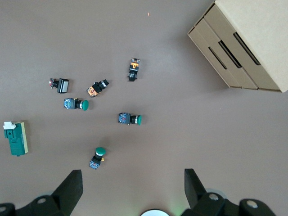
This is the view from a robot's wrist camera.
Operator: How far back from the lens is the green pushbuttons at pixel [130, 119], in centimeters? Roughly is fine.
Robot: 62 centimeters
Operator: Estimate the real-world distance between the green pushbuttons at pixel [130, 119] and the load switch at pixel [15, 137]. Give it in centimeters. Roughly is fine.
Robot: 42 centimeters
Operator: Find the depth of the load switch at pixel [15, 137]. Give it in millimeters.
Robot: 618 millimeters
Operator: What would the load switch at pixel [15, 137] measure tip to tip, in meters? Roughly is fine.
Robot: 0.13 meters
